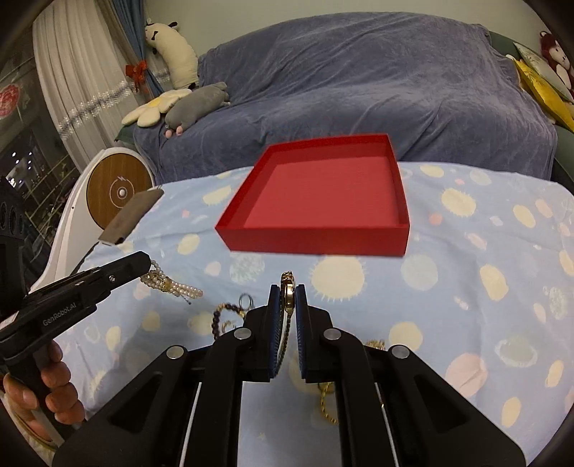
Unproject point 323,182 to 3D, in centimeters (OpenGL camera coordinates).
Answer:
(6.3, 8.7, -37.1)

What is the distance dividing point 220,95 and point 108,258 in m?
1.164

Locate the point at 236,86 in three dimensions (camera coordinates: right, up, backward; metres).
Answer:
(-0.329, 0.964, -1.192)

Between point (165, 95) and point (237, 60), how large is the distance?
0.542 m

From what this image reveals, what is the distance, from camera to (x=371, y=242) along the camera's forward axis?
22.8 cm

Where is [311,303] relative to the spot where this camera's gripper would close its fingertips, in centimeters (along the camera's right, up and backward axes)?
(2.5, -3.8, -10.0)

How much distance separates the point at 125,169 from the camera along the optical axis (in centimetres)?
95.0

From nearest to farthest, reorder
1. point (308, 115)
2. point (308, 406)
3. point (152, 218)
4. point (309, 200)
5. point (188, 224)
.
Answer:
point (308, 406)
point (309, 200)
point (188, 224)
point (152, 218)
point (308, 115)

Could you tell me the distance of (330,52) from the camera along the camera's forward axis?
849mm

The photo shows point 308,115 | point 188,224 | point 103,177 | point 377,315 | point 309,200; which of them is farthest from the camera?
point 103,177

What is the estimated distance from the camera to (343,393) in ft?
0.149

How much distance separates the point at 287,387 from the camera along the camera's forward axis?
169 millimetres

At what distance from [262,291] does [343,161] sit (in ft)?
0.937

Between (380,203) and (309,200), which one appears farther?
(309,200)

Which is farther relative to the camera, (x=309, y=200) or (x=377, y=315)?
(x=309, y=200)

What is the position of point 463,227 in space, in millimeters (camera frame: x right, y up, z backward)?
(239, 8, -229)

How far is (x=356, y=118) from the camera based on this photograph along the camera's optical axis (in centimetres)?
68.7

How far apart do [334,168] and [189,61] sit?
1760 millimetres

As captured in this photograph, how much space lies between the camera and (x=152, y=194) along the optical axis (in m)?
0.537

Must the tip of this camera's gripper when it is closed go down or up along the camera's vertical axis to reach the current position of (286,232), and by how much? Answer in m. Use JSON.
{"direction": "up", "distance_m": 0.038}

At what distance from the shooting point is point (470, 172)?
29.5 cm

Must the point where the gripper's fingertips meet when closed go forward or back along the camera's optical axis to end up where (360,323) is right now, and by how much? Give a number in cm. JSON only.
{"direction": "forward", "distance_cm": 6.8}

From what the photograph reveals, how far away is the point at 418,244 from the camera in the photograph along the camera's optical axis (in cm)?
23.8

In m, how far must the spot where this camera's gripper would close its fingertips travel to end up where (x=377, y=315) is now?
0.121

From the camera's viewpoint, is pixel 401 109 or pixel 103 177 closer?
pixel 401 109

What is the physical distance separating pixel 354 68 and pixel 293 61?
0.333m

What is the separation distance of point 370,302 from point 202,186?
0.431 meters
